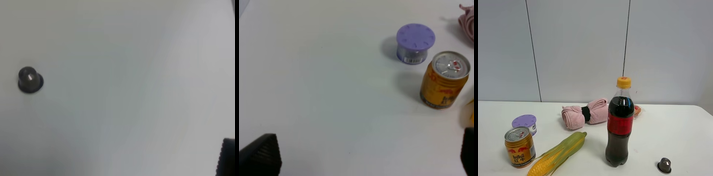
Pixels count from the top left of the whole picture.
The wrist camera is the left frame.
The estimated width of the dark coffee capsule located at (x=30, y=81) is 3.8 cm.
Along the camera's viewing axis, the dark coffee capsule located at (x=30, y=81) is 37.4 cm out.
